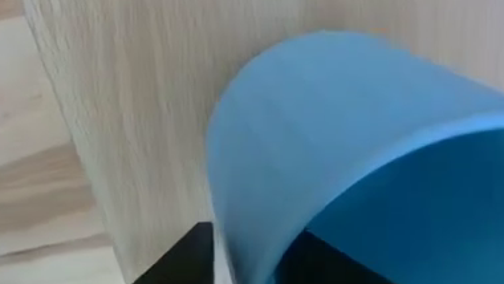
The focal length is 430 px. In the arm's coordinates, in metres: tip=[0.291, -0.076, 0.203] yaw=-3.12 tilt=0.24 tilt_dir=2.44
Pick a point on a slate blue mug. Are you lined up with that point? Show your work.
Slate blue mug: at (370, 151)
Going straight down, the gripper lands at: (241, 239)
Error right in the image ≈ 0.019 m
Error up in the image ≈ 0.032 m
Image right, in the arm's axes = (cos(yaw), sin(yaw)) = (cos(-3.12), sin(-3.12)) = (-1.000, -0.022)
Image up, in the arm's axes = (-sin(yaw), cos(yaw)) = (0.022, -1.000)
Move = error right · image right + error up · image up = 0.019 · (-1.000, -0.022) + 0.032 · (0.022, -1.000) = (-0.018, -0.032) m
New position = tip + move = (0.291, -0.076) + (-0.018, -0.032) = (0.273, -0.108) m
Length of the move = √((-0.018)² + (-0.032)²) = 0.037 m
Lined up (within 0.02 m)? 0.037 ≥ 0.02, so no
